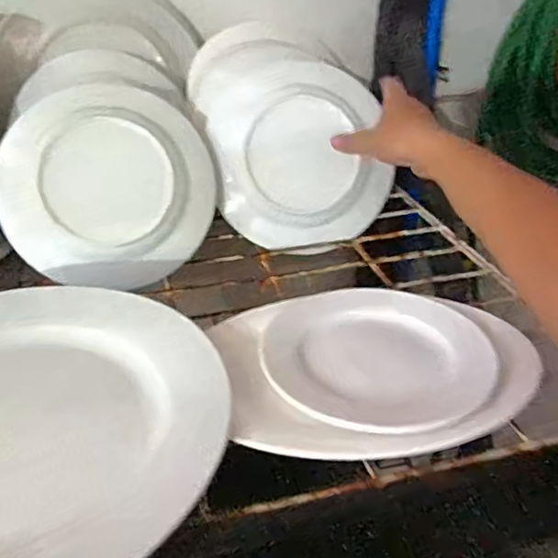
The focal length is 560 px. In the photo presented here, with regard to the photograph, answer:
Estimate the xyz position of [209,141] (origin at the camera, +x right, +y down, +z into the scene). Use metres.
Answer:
(-0.073, -0.145, 0.586)

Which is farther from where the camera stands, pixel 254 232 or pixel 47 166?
pixel 254 232

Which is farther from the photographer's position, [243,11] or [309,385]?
[243,11]

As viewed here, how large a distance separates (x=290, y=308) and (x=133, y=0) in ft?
1.550

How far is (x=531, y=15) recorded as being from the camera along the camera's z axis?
2.440 ft

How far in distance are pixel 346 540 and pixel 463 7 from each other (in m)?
0.750

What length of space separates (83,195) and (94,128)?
6.3 centimetres

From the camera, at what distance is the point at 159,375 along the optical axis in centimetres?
35.7

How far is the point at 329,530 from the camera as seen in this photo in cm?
66.6

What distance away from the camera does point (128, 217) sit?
1.695ft

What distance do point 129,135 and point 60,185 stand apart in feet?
0.258

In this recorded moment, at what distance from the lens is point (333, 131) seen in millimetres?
575

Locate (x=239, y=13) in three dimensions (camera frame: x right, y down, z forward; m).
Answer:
(-0.057, -0.389, 0.813)

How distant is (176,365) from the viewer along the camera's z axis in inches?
14.16

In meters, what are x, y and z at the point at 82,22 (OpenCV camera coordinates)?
(-0.228, -0.297, 0.643)

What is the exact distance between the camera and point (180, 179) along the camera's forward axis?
0.532 metres

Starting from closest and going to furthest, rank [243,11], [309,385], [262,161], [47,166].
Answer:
[309,385]
[47,166]
[262,161]
[243,11]

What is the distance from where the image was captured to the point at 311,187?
0.584m

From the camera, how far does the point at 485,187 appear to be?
38.9cm

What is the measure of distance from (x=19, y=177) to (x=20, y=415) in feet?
0.817

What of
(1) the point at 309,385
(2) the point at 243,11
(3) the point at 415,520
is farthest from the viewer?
(2) the point at 243,11

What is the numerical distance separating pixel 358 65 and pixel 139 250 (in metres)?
0.461

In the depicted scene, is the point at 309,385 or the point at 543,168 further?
the point at 543,168
